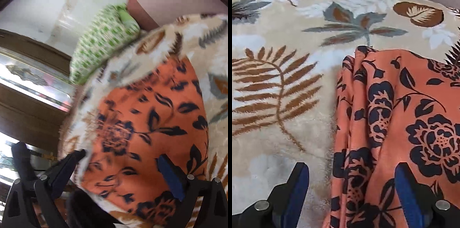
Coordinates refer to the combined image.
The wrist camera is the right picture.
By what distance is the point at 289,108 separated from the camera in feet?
0.71

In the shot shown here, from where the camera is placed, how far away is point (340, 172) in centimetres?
16.2

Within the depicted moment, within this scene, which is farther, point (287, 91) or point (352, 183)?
point (287, 91)

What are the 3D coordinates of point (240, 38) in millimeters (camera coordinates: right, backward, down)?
(-173, -279, -123)

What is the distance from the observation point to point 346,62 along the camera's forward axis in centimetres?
23.0

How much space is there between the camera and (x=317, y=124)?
0.691 ft

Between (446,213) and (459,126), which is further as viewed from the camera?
(459,126)

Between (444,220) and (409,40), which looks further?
(409,40)

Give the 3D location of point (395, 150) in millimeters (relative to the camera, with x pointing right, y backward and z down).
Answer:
(41, -160, 30)

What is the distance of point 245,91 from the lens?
22.4 cm

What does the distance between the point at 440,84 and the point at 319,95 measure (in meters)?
0.14

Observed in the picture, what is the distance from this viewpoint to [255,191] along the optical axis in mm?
161

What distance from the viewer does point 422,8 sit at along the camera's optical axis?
42.4 centimetres

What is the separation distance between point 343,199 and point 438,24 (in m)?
0.43

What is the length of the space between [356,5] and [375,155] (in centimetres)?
33.6

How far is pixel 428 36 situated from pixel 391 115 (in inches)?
10.65

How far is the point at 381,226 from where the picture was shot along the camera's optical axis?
12.7 centimetres
